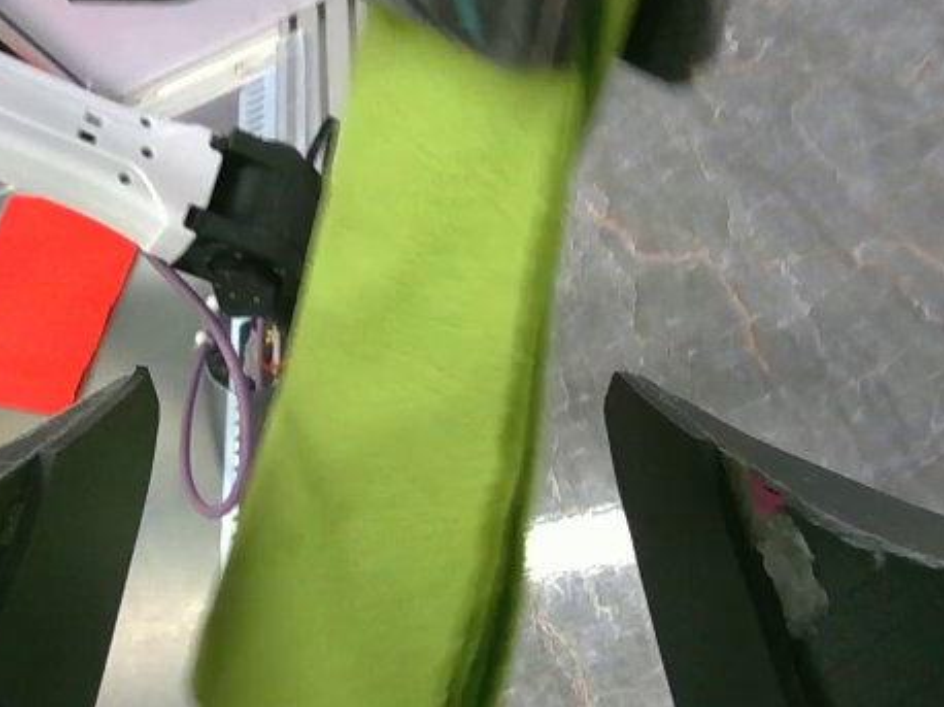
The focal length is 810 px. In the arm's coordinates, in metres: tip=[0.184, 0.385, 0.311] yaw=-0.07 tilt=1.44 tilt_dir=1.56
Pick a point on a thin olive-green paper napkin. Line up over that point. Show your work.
Thin olive-green paper napkin: at (452, 215)
Where the gripper would land: (652, 630)
Gap right in the image ~ 0.036 m, after correcting for the viewing angle (in raw pixels, the point is left of the landing spot)
Gap up in the image ~ -0.010 m, after correcting for the viewing angle (in raw pixels, the point is above the landing spot)
Image right, in the arm's axes = (cos(yaw), sin(yaw)) = (cos(-0.07), sin(-0.07)) = (0.998, -0.070)
Image up, in the arm's axes = (-sin(yaw), cos(yaw)) = (0.070, 0.998)
Move = gap right * image right + gap up * image up = 0.036 * (0.998, -0.070) + (-0.010) * (0.070, 0.998) = (0.035, -0.013) m
Target = tip + move = (0.184, 0.385) + (0.035, -0.013) = (0.219, 0.372) m
Length of the move = sqrt(0.035**2 + (-0.013)**2) = 0.037 m
Lined up to begin with (within 0.02 m)? 0.037 >= 0.02, so no
